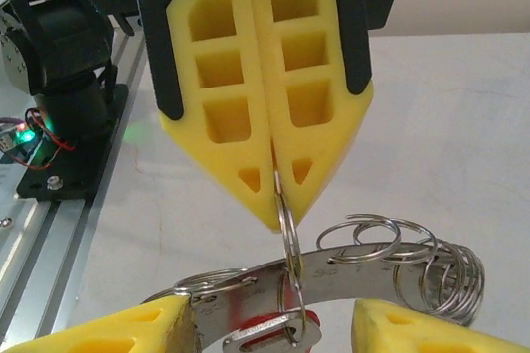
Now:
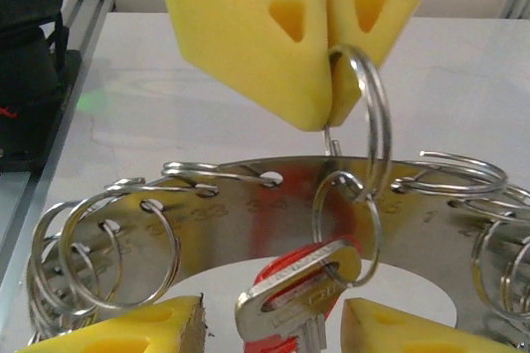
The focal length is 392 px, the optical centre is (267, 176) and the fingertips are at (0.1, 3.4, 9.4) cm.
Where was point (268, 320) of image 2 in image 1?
out of view
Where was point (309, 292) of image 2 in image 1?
[278, 344]
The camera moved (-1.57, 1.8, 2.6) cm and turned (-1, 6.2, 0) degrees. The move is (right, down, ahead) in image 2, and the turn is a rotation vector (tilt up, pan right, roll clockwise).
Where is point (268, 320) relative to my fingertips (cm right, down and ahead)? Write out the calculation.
Match in image 1: out of view, so can't triangulate
Depth by eye ≈ 8.5 cm
Right of the camera = (x - centre x) · depth / focal length = (268 - 267) · 8.5 / 392 = 0.0 cm
Down from the camera = (y - centre y) · depth / focal length = (320 - 176) · 8.5 / 392 = 3.1 cm
Offset = (right, down, depth) - fingertips = (0.0, 3.1, 8.5) - (0.1, 3.4, 9.4) = (-0.1, -0.3, -0.9) cm
Is that point where the fingertips would close? yes
